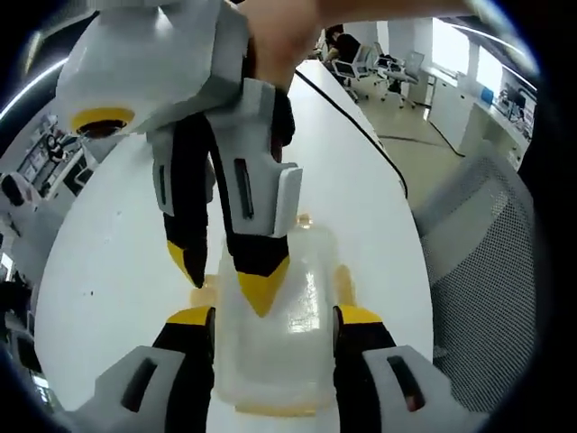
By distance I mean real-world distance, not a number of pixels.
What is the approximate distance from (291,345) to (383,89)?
3766 mm

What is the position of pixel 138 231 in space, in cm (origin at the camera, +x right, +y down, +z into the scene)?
(-29.7, 2.6, 31.0)

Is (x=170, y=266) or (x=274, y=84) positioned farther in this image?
(x=170, y=266)

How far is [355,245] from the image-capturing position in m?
0.244

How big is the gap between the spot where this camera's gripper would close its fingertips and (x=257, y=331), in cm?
11.2

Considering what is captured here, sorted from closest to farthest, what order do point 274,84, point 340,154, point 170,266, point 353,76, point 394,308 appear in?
point 274,84 → point 394,308 → point 170,266 → point 340,154 → point 353,76

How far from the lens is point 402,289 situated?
197 mm

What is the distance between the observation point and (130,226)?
32.2 cm

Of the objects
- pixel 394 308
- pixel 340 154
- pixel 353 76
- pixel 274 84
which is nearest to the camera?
pixel 274 84

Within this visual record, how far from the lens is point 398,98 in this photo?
7.593ft

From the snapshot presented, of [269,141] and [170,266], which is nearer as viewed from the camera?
[269,141]

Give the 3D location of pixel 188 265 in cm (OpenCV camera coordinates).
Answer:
(-6.8, 3.4, 12.4)

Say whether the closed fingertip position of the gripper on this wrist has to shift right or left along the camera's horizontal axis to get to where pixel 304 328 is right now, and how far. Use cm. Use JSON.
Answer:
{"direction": "right", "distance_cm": 2.7}

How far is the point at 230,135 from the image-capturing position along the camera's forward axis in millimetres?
73

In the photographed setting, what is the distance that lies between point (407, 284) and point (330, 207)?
0.162m

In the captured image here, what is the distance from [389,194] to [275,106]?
28.3 centimetres

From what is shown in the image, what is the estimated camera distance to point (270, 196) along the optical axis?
7.8 centimetres

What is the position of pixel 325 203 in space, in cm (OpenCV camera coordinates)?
(6.7, -2.4, 29.3)

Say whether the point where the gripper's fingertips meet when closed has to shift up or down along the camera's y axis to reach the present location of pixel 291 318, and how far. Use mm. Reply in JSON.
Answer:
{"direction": "down", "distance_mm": 66}

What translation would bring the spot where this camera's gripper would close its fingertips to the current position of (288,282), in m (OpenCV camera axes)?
(0.010, 0.029, 0.104)

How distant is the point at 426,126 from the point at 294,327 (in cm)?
290.9

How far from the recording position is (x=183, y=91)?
4.7 cm

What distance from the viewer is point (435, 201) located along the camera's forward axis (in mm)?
212

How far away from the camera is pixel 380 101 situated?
2.291 metres

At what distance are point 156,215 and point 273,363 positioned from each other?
1.112ft

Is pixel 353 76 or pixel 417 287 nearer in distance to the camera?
pixel 417 287

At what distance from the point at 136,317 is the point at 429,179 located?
6.464ft
